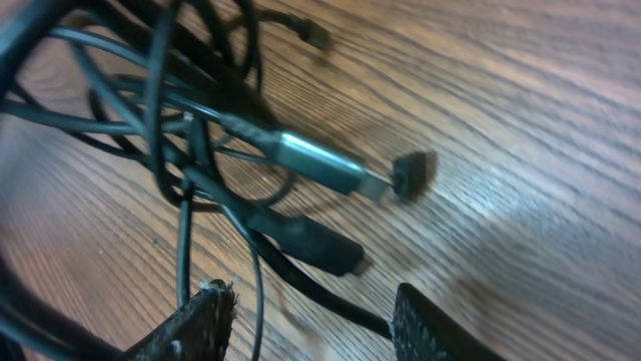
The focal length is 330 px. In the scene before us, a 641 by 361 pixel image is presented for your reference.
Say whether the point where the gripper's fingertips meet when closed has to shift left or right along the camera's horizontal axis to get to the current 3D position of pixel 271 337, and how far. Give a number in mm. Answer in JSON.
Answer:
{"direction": "left", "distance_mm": 25}

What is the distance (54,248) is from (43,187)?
0.069 m

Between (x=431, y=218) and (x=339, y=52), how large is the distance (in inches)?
4.20

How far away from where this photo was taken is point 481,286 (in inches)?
5.37

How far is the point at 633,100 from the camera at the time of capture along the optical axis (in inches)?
4.90

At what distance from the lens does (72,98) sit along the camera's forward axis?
31.7 cm

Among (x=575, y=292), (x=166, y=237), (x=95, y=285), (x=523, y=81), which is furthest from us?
(x=95, y=285)

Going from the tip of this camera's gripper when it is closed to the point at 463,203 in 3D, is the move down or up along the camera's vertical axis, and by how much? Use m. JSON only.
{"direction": "up", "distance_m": 0.024}

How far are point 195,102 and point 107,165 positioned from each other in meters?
0.225

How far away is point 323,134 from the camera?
0.601ft

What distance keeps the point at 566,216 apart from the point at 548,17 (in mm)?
88

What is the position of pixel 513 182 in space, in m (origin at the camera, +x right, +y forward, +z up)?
(0.084, 0.138, -0.001)

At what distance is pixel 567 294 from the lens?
0.404 feet

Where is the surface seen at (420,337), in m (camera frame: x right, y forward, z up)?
(0.024, 0.074, -0.036)

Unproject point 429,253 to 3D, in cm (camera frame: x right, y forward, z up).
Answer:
(5.1, 14.8, -3.4)

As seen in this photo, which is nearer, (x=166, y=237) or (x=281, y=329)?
(x=281, y=329)

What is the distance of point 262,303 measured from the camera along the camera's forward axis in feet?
0.597

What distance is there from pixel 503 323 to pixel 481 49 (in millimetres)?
122

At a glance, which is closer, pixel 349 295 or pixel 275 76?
pixel 349 295

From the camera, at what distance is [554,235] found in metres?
0.128

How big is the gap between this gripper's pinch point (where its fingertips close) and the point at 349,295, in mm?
72

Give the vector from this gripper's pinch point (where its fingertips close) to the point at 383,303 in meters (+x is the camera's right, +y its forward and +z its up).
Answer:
(0.031, 0.058, -0.024)

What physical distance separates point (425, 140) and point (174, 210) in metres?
0.171

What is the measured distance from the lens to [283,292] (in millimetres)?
177

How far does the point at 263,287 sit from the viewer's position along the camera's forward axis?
183 mm

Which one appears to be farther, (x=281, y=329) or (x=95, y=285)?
(x=95, y=285)

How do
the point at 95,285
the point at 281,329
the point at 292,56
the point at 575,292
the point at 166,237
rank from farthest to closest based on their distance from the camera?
the point at 95,285 > the point at 166,237 > the point at 292,56 > the point at 281,329 > the point at 575,292
